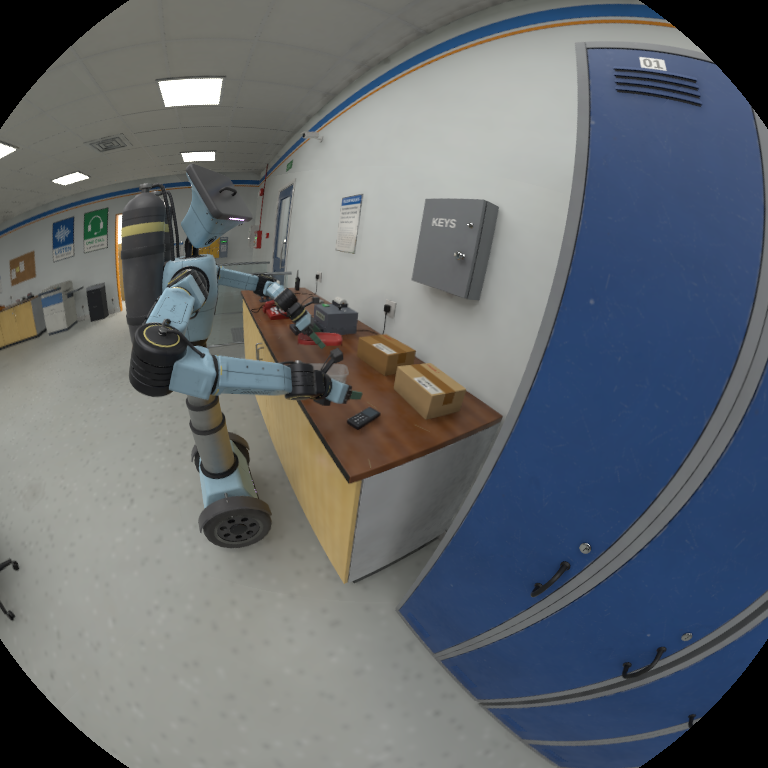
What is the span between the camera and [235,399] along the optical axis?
2.17 metres

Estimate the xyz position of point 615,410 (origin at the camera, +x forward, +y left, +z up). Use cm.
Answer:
(27.1, -30.0, -3.4)

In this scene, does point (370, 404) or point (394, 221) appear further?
point (394, 221)

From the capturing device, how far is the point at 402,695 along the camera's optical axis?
590 mm

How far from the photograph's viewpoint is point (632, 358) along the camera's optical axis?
24.4 centimetres

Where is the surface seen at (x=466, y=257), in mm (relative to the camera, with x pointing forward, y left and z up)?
(850, -281, 430)

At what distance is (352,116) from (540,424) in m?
2.31

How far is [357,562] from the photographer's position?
90.8 centimetres

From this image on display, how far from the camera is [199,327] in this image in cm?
73.5

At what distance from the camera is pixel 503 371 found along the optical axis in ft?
3.01

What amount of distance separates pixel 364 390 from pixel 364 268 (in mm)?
932

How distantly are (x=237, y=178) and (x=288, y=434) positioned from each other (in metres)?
5.96

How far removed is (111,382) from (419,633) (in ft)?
11.21

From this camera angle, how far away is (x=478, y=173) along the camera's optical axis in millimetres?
797

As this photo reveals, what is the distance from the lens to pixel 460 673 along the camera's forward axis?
0.59 meters

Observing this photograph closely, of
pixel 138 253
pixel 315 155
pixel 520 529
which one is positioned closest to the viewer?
pixel 520 529

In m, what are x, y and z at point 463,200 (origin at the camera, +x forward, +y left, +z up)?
(0.795, -0.277, 0.639)

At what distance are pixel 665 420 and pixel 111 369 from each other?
13.244 feet

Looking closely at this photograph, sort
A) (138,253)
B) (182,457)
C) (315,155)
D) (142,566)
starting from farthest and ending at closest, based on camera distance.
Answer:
(315,155) → (182,457) → (142,566) → (138,253)

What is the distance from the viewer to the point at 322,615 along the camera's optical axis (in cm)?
89.1

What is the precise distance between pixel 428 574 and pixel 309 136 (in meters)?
3.05

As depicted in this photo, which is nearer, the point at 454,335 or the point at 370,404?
the point at 370,404
